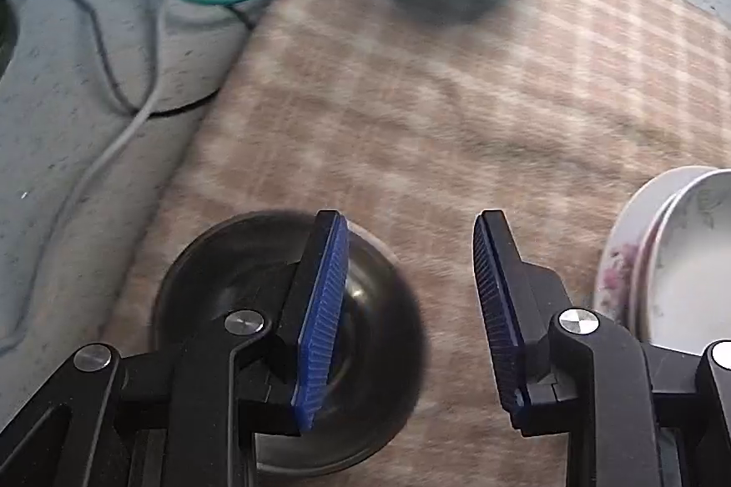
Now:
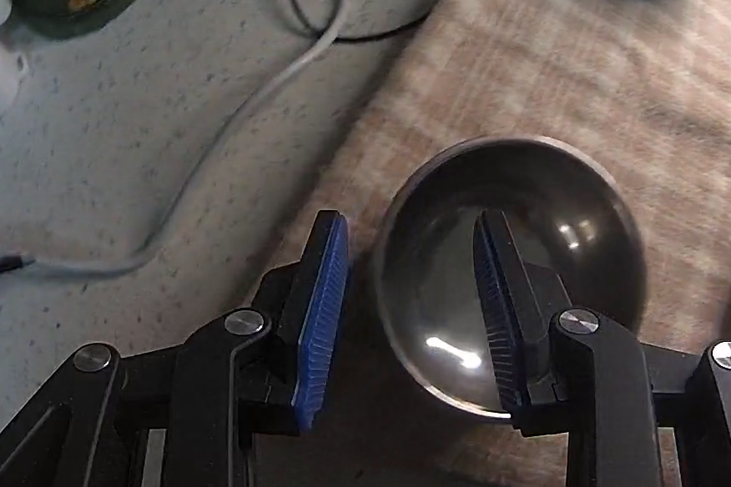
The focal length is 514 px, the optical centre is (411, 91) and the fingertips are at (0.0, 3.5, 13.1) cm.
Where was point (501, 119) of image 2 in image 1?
[300, 178]
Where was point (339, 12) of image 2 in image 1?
[154, 88]
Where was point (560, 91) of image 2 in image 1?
[364, 138]
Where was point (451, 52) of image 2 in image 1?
[248, 117]
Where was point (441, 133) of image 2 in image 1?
[240, 199]
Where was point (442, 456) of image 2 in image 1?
out of view
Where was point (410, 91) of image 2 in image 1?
[206, 164]
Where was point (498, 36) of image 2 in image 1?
[296, 92]
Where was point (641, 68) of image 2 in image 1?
[456, 99]
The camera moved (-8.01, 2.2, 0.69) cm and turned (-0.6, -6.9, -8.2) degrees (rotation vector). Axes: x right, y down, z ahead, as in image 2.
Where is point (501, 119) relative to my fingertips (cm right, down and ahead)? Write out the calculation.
In image 1: (300, 178)
Lens distortion: small
Without the rotation = (300, 178) rotated by (0.6, 6.9, 8.2) degrees = (353, 159)
Parallax in x = 353 - 501 = -148 px
Pixels from centre = 353 - 411 = -58 px
Depth = (focal length * move right - pixels from centre * move ahead) / parallax = (514 * (-8.01) - (-58) * 0.69) / (-148) = (-4117.14 - (-40.02)) / (-148) = -4077.12 / (-148) = 27.5 cm
Right of the camera = (x - centre x) * depth / focal length = (501 - 411) * 27.5 / 514 = 4.8 cm
Down from the camera = (y - centre y) * depth / focal length = (119 - 91) * 27.5 / 514 = 1.5 cm
Offset = (right, down, depth) - fingertips = (4.8, 1.5, 27.5) - (0.0, 3.5, 13.1) = (4.8, -2.0, 14.4) cm
Between the fingers? no
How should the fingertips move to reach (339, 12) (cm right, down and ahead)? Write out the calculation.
In image 1: (154, 88)
Lens distortion: too large to triangulate
Depth: about 30.4 cm
Right of the camera = (x - centre x) * depth / focal length = (339 - 411) * 30.4 / 514 = -4.3 cm
Down from the camera = (y - centre y) * depth / focal length = (12 - 91) * 30.4 / 514 = -4.7 cm
Offset = (right, down, depth) - fingertips = (-4.3, -4.7, 30.4) - (0.0, 3.5, 13.1) = (-4.3, -8.2, 17.3) cm
Between the fingers? no
